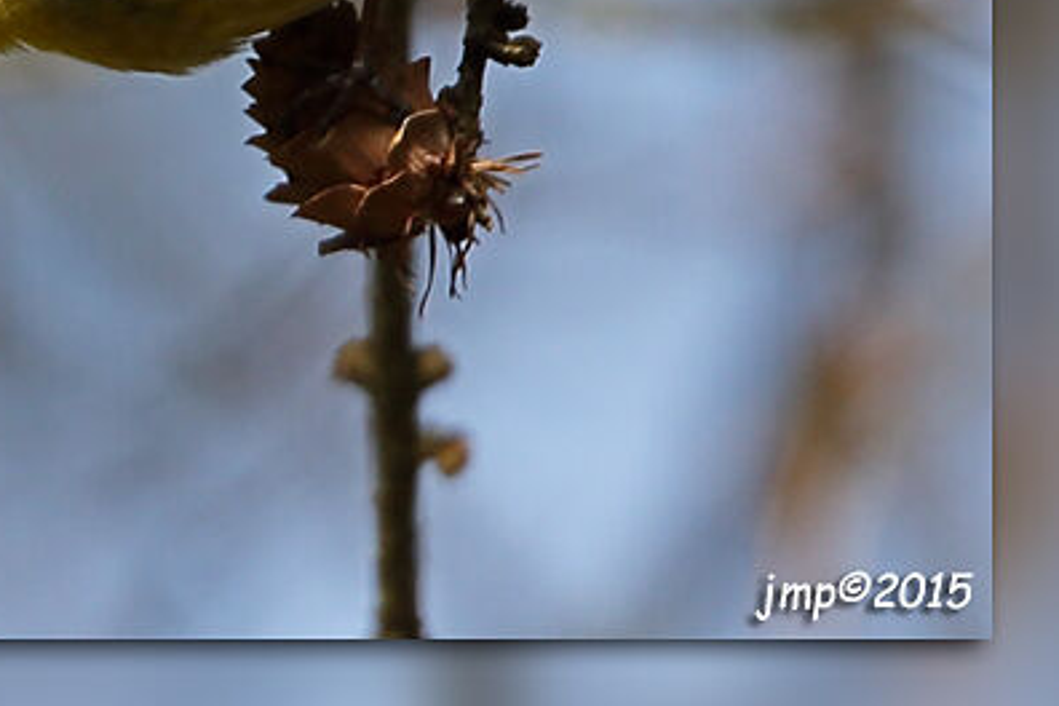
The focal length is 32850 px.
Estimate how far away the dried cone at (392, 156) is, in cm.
352.5
